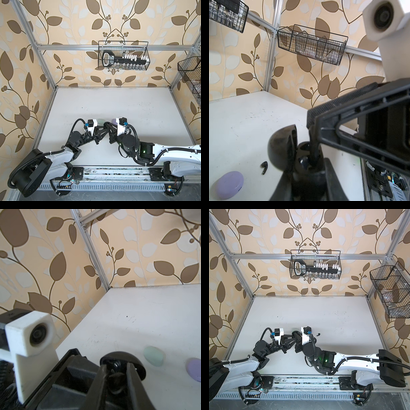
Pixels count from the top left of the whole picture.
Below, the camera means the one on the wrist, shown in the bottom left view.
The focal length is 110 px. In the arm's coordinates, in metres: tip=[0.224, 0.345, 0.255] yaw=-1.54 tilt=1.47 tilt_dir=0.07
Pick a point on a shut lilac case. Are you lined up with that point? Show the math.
Shut lilac case: at (199, 372)
Where the gripper would land if lowered vertically: (121, 379)
Gap right in the image ≈ 0.125 m
Gap up in the image ≈ 0.089 m
Image right, in the arm's axes = (cos(yaw), sin(yaw)) = (cos(-1.54), sin(-1.54)) = (0.031, -1.000)
Image up, in the arm's axes = (-sin(yaw), cos(yaw)) = (1.000, 0.031)
Move = gap right × image right + gap up × image up = 0.125 × (0.031, -1.000) + 0.089 × (1.000, 0.031) = (0.093, -0.122) m
Goal = tip + move = (0.224, 0.345) + (0.093, -0.122) = (0.317, 0.223) m
Length of the move = √(0.093² + (-0.122)²) = 0.153 m
Lined up (within 0.02 m)? 0.153 ≥ 0.02, so no
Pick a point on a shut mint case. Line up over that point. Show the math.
Shut mint case: at (153, 356)
Where the gripper would land if lowered vertically: (121, 379)
Gap right in the image ≈ 0.037 m
Gap up in the image ≈ 0.146 m
Image right, in the arm's axes = (cos(yaw), sin(yaw)) = (cos(-1.54), sin(-1.54)) = (0.031, -1.000)
Image up, in the arm's axes = (-sin(yaw), cos(yaw)) = (1.000, 0.031)
Move = gap right × image right + gap up × image up = 0.037 × (0.031, -1.000) + 0.146 × (1.000, 0.031) = (0.147, -0.032) m
Goal = tip + move = (0.224, 0.345) + (0.147, -0.032) = (0.371, 0.313) m
Length of the move = √(0.147² + (-0.032)²) = 0.150 m
Lined up to begin with (within 0.02 m)? 0.150 ≥ 0.02, so no
